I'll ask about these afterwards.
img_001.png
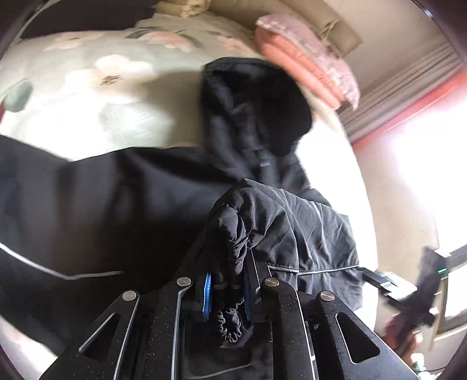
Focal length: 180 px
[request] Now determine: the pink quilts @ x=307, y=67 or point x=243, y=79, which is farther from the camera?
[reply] The pink quilts @ x=307, y=67
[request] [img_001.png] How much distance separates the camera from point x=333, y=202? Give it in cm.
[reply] 45.6 cm
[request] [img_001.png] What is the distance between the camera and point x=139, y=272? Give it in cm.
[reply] 15.5 cm
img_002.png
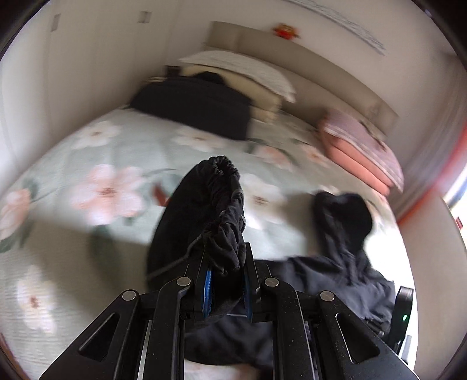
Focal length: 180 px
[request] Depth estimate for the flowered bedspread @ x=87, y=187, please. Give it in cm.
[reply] 35.8 cm
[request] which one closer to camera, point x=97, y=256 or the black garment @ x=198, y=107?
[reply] Point x=97, y=256
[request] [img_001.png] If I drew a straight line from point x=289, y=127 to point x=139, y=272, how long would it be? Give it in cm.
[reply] 37.2 cm
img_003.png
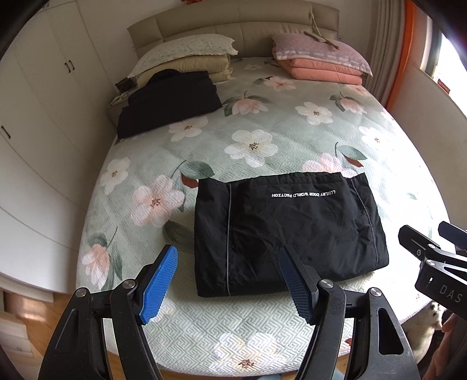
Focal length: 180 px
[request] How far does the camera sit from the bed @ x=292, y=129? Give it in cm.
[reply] 71.1 cm
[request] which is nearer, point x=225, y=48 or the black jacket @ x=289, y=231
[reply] The black jacket @ x=289, y=231
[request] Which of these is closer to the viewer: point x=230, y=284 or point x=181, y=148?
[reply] Point x=230, y=284
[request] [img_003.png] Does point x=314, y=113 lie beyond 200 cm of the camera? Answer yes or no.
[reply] No
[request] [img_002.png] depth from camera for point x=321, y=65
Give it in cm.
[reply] 105.2 cm
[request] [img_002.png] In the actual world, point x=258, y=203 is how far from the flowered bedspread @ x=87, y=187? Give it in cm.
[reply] 47.1 cm
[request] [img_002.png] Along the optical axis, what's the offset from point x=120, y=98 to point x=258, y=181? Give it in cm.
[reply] -75.4 cm
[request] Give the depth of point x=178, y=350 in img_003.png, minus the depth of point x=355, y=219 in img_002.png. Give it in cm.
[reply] -16.5 cm
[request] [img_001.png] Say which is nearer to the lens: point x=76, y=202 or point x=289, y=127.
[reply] Point x=76, y=202
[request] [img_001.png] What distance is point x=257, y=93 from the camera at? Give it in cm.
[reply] 33.7 cm
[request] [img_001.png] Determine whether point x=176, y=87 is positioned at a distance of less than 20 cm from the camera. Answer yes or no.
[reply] No
